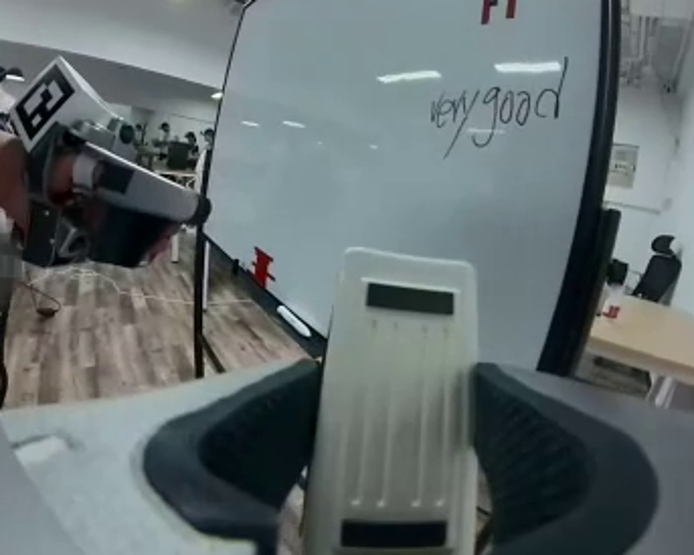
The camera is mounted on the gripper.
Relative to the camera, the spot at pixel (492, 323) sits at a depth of 33 centimeters.
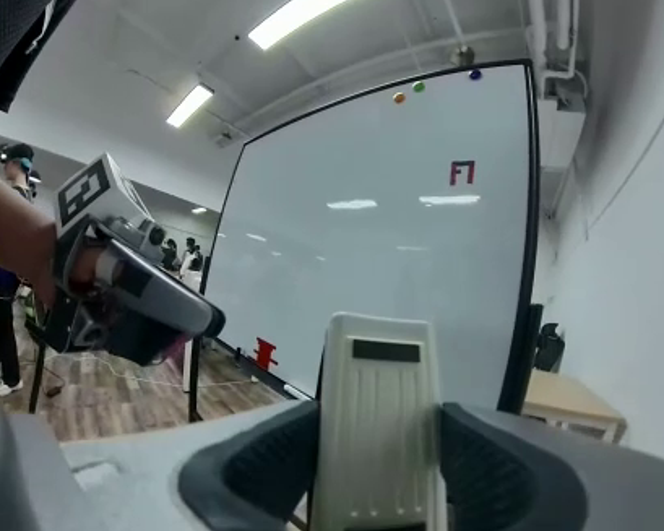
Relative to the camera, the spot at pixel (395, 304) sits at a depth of 48 centimeters.
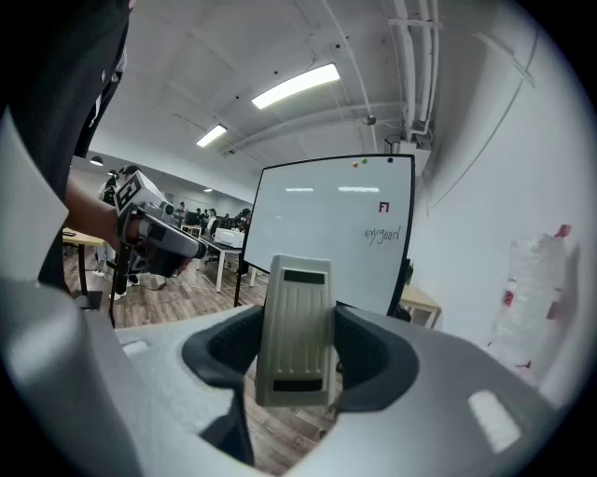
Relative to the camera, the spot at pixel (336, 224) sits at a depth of 82 centimeters.
